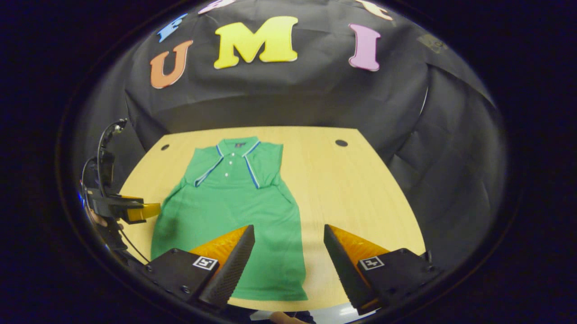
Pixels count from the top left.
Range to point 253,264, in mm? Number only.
215
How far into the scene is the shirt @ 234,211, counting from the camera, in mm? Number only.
310
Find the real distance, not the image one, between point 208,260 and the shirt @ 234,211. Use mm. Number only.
263
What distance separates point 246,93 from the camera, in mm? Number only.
527
